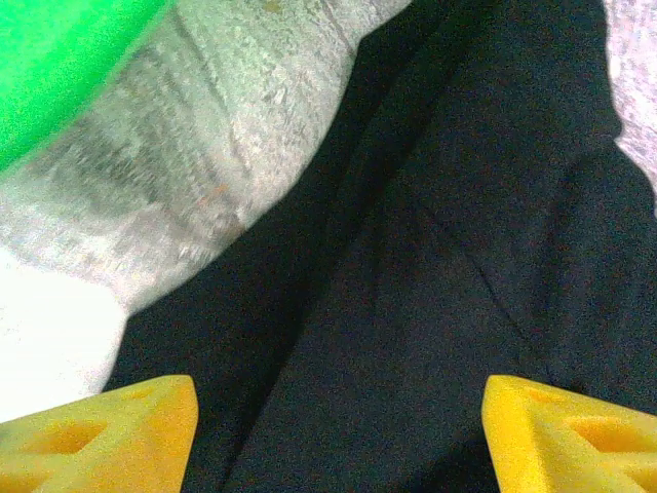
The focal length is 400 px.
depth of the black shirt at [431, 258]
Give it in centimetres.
~15.3cm.
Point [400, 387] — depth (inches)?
~6.1in.
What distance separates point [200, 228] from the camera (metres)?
~0.140m.
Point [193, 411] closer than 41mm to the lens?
No.
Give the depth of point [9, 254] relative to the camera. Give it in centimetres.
~12.5cm.
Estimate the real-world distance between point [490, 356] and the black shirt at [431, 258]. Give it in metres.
~0.050m.
